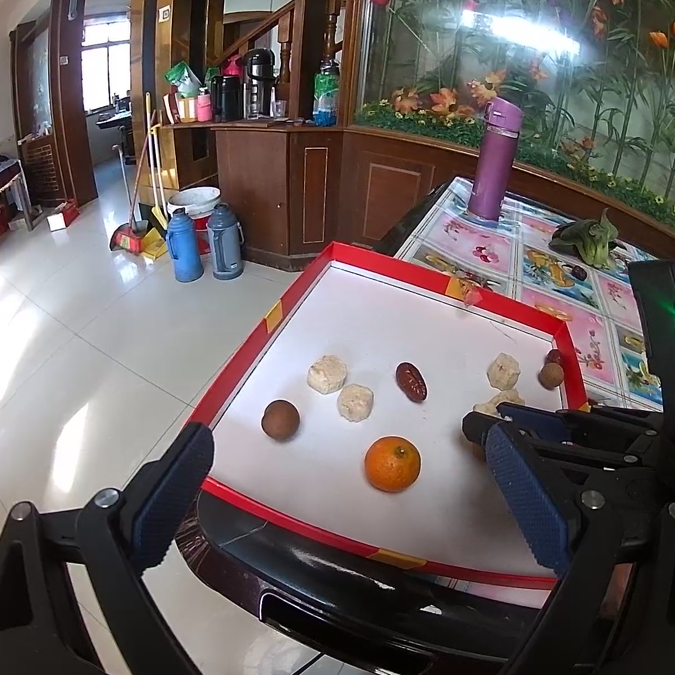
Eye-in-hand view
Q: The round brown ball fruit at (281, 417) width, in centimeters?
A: 2.3
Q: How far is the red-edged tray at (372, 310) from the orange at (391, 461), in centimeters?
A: 16.5
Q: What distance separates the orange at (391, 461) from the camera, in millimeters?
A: 180
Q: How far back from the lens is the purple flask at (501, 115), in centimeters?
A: 45.7
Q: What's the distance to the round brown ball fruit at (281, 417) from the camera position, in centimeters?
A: 20.1
